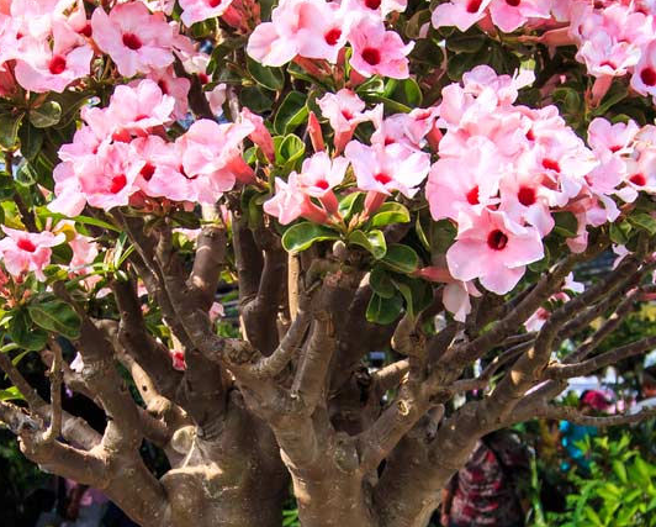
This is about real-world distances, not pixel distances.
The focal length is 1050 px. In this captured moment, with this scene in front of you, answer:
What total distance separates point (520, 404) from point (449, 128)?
0.71 m

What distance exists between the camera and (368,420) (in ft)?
6.83

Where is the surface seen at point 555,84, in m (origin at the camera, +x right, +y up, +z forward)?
(0.38, 0.30, 1.77)

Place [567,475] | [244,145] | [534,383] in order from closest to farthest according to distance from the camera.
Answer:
[244,145] < [534,383] < [567,475]

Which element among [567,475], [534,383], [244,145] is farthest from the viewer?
[567,475]

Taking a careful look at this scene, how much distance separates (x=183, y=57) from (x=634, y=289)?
91 centimetres

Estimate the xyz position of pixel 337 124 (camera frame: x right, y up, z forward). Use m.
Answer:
(0.01, 0.19, 1.42)

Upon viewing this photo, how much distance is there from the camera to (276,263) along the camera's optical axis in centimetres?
192

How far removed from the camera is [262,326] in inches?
78.6

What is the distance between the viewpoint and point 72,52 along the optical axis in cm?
154

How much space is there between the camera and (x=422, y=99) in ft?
5.52

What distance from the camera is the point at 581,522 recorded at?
165 inches

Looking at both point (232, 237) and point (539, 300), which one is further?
point (232, 237)

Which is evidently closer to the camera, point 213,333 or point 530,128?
point 530,128

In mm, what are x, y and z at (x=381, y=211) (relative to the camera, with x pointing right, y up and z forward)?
(68, 66, 1348)

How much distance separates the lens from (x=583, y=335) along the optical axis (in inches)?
250

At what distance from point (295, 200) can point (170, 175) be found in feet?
0.64

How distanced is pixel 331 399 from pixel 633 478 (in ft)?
7.95

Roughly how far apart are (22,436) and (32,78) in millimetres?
643

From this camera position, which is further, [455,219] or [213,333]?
[213,333]

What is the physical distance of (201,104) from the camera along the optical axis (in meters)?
1.95

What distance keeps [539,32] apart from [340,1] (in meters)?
0.32

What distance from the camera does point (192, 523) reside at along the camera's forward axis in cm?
197
